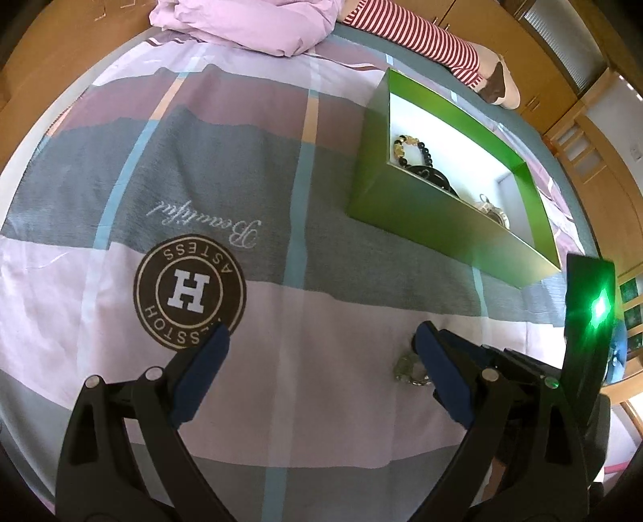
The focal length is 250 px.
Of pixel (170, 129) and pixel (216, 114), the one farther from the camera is pixel (216, 114).
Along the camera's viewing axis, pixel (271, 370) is 14.7 centimetres out.
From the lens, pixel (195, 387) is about 7.3 centimetres away.
